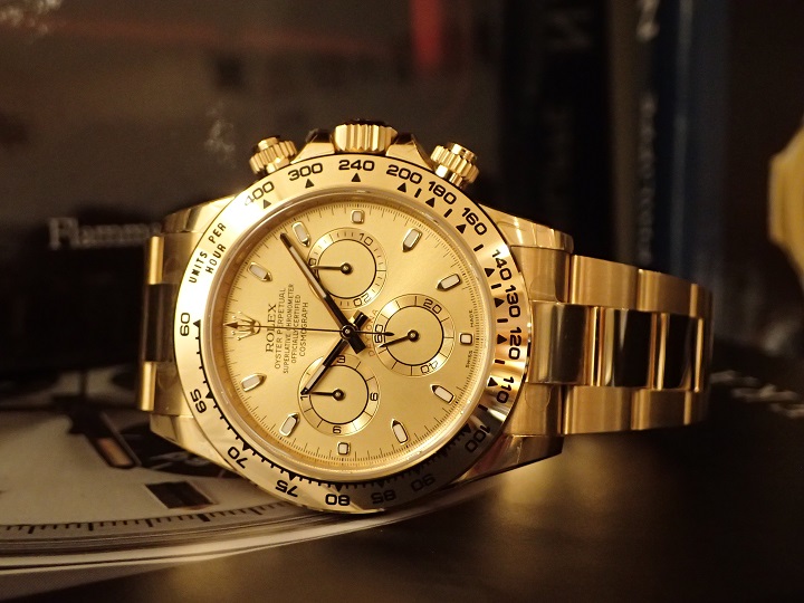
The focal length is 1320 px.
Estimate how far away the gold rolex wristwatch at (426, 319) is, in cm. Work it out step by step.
Edges: (141, 319), (710, 316)
Actual span ~ 7.3 cm
Apparent span = sqrt((710 - 141)**2 + (319 - 316)**2) = 569 px
Distance from the camera = focal length * actual span / apparent span = 1320 * 7.3 / 569 = 16.9 cm
